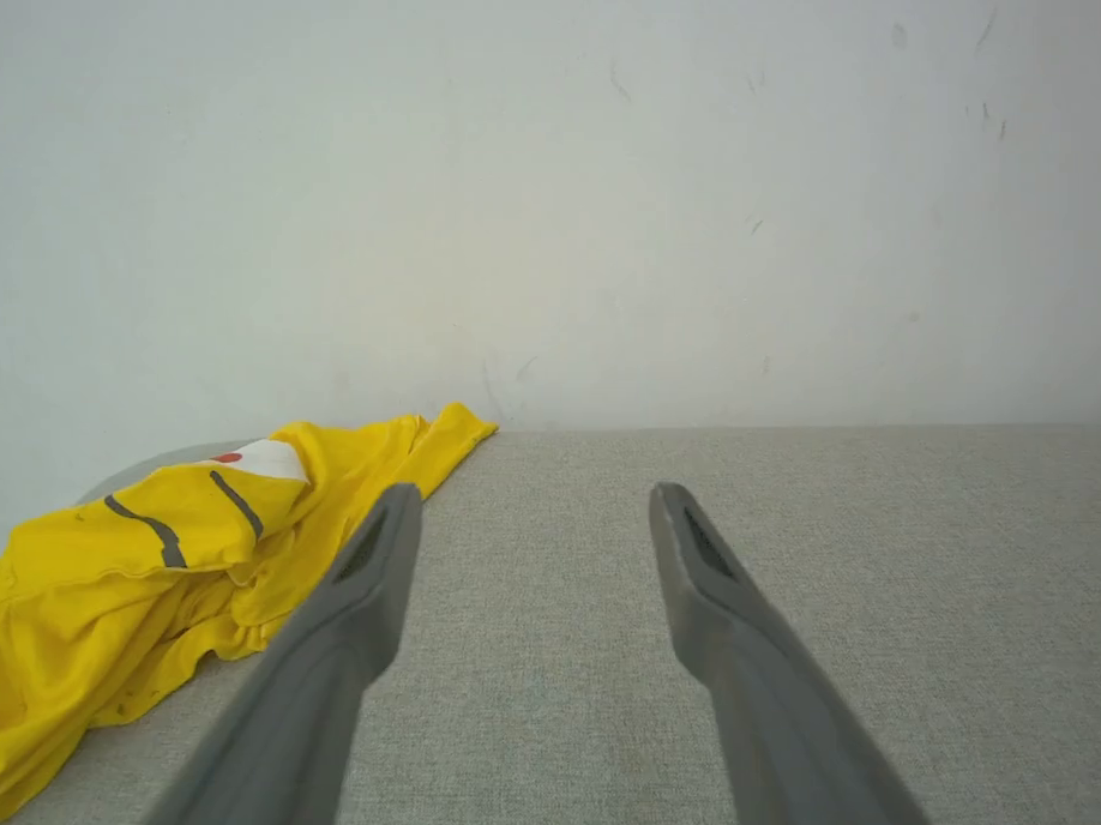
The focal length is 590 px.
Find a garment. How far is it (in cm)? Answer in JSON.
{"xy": [35, 645], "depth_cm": 23.2}
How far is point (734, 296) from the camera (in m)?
0.519
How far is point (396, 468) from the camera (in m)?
0.387
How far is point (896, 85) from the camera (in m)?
0.427
